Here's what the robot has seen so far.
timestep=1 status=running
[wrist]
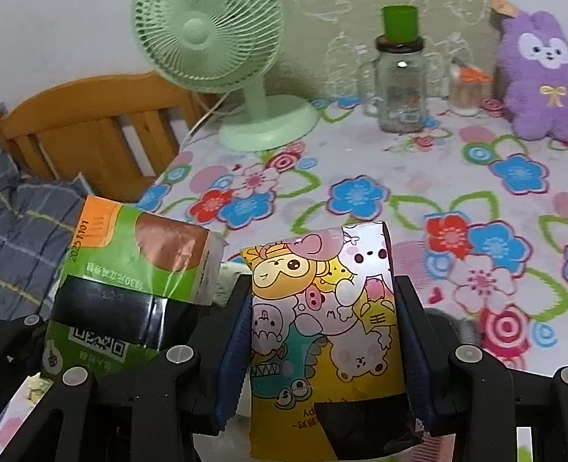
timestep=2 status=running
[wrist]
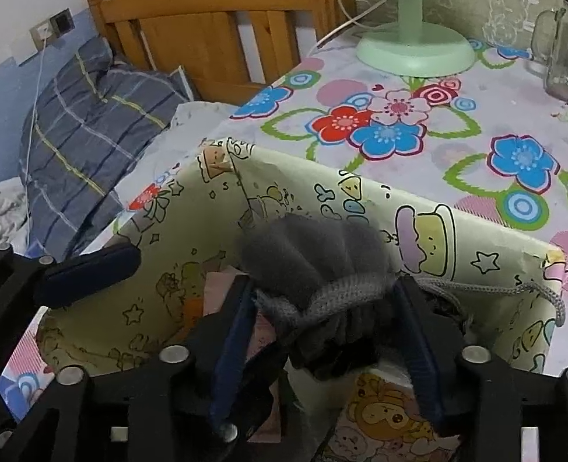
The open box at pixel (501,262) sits 13.6 cm from the camera.
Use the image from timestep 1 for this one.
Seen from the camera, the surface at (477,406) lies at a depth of 5.8 cm.
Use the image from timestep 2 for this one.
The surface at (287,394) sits 17.0 cm from the camera.
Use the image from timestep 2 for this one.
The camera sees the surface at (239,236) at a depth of 23.2 cm.
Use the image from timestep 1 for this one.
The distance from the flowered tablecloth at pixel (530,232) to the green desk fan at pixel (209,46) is 43.7 cm.
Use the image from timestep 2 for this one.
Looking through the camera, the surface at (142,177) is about 49.9 cm away.
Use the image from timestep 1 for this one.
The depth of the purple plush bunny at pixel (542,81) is 38.7 cm.
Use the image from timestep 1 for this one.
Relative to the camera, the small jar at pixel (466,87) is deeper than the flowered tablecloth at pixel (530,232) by 15.5 cm.
